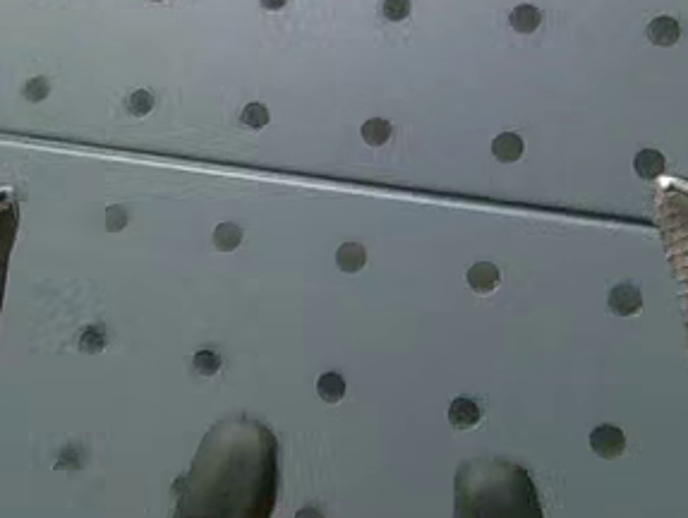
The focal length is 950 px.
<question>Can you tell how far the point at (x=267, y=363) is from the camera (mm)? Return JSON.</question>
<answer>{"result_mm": 192}</answer>
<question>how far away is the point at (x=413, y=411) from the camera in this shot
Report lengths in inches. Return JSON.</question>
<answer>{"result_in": 7.3}</answer>
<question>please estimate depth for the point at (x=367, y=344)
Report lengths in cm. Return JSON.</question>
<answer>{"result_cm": 18.9}</answer>
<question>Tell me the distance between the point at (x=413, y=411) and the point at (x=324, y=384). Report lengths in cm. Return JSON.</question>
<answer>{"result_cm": 1.8}</answer>
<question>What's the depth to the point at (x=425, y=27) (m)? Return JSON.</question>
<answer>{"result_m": 0.192}</answer>
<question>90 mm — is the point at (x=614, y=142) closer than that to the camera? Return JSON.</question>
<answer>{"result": false}</answer>
